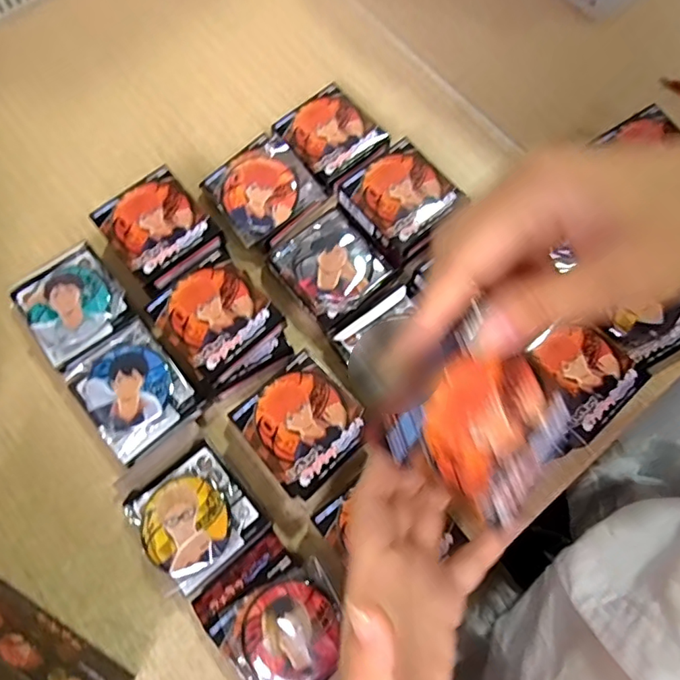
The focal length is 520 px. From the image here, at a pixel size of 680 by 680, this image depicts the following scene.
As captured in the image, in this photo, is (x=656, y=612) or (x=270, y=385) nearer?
(x=656, y=612)

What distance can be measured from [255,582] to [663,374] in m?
0.317

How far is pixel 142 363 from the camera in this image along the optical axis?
1.122 feet

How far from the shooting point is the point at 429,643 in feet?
0.765

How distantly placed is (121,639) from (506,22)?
0.568 m

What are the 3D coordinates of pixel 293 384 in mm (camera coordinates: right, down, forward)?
(-29, 28, 327)

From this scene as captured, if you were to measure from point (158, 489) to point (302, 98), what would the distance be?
1.097 ft

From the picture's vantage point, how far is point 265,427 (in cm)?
31.9

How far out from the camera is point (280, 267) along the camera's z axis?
0.370 meters

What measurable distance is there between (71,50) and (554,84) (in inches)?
16.81

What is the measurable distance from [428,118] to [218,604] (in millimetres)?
397

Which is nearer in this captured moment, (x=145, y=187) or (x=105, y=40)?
(x=145, y=187)

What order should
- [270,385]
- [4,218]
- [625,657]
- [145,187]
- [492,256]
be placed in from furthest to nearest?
[4,218] → [145,187] → [270,385] → [625,657] → [492,256]

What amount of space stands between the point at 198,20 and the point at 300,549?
45.6cm

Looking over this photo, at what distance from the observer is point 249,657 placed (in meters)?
0.297

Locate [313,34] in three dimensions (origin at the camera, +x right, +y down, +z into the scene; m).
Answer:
(-0.024, -0.271, 0.462)

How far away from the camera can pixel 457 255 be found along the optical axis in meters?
0.185

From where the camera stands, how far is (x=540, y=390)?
0.671 feet

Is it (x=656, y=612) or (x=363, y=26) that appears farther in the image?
(x=363, y=26)

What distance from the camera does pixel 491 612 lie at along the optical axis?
15.52 inches

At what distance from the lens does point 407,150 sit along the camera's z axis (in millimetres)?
381

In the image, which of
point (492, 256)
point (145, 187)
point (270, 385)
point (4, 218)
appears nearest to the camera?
point (492, 256)

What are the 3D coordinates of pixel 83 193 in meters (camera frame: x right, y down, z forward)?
(-0.206, -0.118, 0.418)
